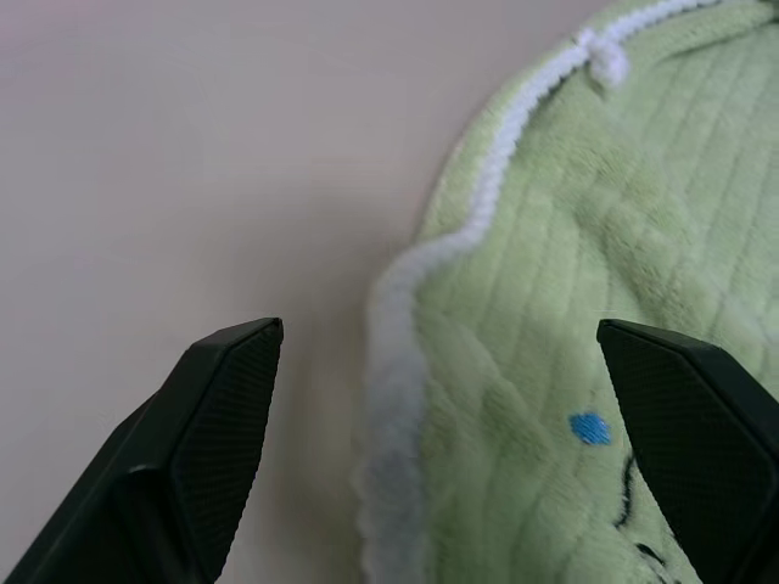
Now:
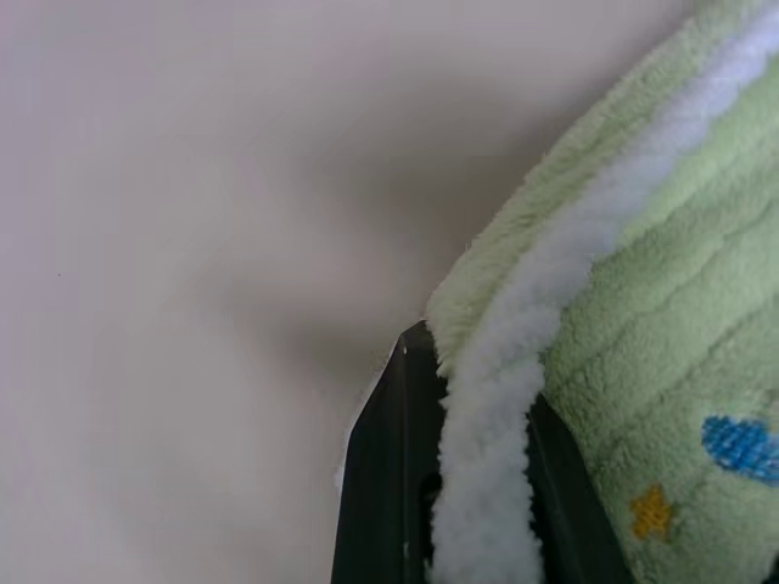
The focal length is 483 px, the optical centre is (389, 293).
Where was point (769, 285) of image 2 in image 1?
[462, 193]
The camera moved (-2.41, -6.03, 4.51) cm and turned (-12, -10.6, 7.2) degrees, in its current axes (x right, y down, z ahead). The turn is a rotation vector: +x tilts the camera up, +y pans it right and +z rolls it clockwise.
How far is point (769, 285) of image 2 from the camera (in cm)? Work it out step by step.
Same point in image 1: (462, 193)
Lens distortion: small
Without the rotation = (462, 193) rotated by (12, 10.6, -7.2) degrees = (544, 58)
Disparity in y = 58 - 285 = -227 px
Pixels from centre = 58 - 293 = -235 px
Depth = (focal length * move down - pixels from centre * move ahead) / disparity = (483 * (-6.03) - (-235) * 4.51) / (-227) = (-2912.49 - (-1059.85)) / (-227) = -1852.64 / (-227) = 8.2 cm
